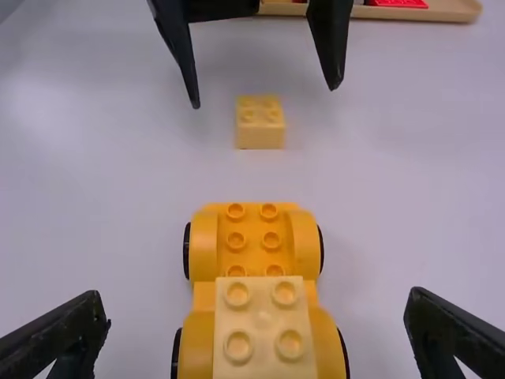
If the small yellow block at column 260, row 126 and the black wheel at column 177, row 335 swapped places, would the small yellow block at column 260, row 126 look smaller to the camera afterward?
no

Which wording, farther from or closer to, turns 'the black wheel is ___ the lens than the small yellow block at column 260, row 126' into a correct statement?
closer to

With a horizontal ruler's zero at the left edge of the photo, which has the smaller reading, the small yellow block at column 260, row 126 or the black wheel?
the black wheel

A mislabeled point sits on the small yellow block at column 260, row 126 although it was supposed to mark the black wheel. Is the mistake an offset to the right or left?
right

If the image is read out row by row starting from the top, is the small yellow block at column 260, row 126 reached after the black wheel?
no

